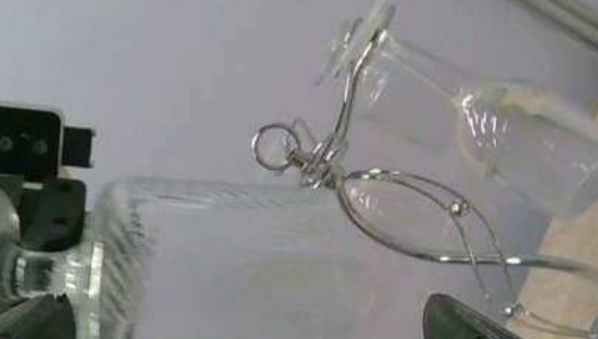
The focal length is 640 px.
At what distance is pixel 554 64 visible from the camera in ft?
2.836

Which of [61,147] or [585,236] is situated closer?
[61,147]

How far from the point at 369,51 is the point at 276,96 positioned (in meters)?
0.371

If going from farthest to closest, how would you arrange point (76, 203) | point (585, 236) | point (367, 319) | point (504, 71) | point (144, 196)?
point (504, 71), point (367, 319), point (585, 236), point (76, 203), point (144, 196)

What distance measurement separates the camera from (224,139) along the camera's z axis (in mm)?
750

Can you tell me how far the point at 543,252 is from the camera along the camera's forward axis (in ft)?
2.440

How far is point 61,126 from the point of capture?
0.349m

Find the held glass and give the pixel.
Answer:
[210,292]

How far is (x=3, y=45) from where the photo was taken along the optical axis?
0.703 m

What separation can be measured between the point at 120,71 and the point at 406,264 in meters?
0.407

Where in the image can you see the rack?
[462, 247]

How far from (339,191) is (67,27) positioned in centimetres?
42.9

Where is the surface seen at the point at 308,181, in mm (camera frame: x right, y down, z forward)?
(6, 9, 457)

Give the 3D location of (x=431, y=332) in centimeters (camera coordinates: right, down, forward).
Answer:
(2.9, 3.7, 14.3)

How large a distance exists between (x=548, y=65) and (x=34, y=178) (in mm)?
711

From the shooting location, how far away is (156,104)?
2.413 feet

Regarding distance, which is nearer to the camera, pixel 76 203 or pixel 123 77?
pixel 76 203

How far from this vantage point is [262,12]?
0.780 meters

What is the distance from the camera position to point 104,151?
71.5 centimetres
